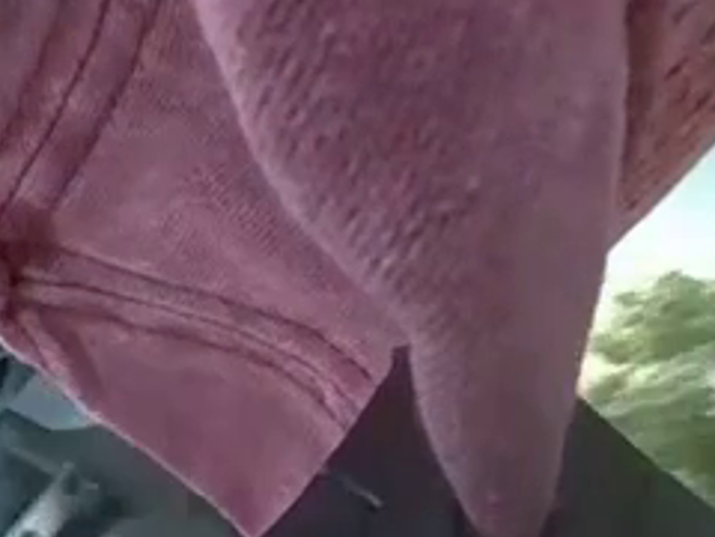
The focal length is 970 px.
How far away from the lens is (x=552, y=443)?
77 millimetres

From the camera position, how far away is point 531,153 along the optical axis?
0.256ft

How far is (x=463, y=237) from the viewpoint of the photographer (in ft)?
0.257

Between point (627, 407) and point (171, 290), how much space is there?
322 millimetres

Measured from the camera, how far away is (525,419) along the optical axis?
0.084 m

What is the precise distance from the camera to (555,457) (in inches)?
3.01

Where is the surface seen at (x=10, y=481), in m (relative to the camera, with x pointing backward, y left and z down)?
(-0.293, 0.104, 0.064)

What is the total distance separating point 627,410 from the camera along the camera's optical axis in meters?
0.421

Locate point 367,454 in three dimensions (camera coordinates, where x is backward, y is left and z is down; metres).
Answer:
(-0.078, -0.001, 0.015)

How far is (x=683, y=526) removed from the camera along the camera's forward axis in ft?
0.219

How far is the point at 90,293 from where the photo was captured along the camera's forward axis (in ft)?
0.462

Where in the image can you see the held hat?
(314, 40)
